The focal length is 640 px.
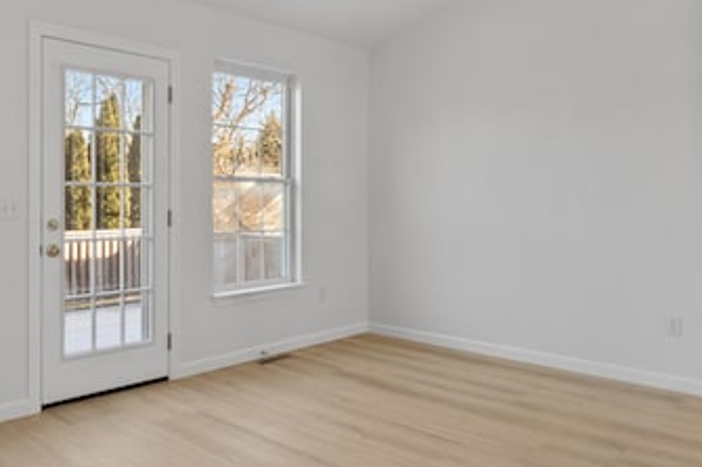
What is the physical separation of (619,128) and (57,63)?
3.69 metres

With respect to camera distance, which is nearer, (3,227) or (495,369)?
(3,227)

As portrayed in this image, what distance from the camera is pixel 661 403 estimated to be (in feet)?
13.3

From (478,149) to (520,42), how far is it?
0.87 m

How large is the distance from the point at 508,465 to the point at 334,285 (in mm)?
2849

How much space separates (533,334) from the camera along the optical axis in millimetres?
4936

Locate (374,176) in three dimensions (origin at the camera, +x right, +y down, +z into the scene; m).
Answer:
(0.20, -0.53, 5.92)

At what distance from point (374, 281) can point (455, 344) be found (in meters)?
1.01

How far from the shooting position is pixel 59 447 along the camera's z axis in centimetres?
319

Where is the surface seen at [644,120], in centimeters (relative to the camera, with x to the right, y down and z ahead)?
(195, -76, 435)

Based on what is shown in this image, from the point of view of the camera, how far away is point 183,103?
14.4 feet

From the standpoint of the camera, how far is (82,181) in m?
3.87

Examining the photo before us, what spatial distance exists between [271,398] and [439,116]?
275 cm

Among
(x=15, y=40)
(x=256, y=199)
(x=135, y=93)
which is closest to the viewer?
(x=15, y=40)

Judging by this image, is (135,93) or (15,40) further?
(135,93)

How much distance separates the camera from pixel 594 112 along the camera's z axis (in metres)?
4.56

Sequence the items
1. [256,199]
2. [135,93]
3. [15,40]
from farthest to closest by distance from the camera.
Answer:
[256,199] → [135,93] → [15,40]

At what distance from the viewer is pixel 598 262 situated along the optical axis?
4.60 m

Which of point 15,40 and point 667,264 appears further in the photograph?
point 667,264

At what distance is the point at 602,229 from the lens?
457 centimetres

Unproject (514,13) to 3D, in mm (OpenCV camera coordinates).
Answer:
(1244, -1694, 4891)

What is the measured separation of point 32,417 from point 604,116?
4147 millimetres

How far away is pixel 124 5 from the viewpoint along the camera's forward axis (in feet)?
13.1
